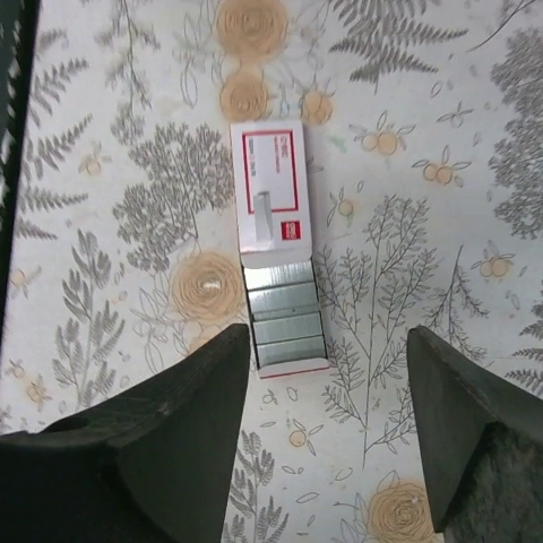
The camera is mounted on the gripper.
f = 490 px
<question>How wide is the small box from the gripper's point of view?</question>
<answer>1.5 inches.</answer>
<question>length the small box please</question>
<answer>5.3 inches.</answer>
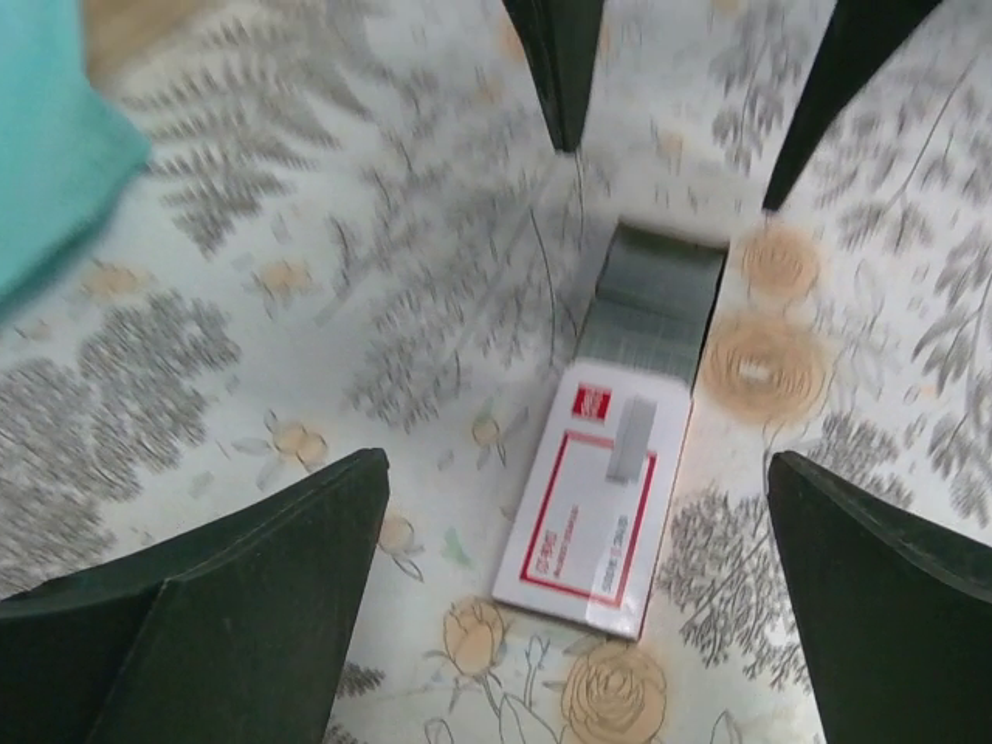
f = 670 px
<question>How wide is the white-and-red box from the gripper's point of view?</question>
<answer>1.5 inches.</answer>
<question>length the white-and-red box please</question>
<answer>2.8 inches.</answer>
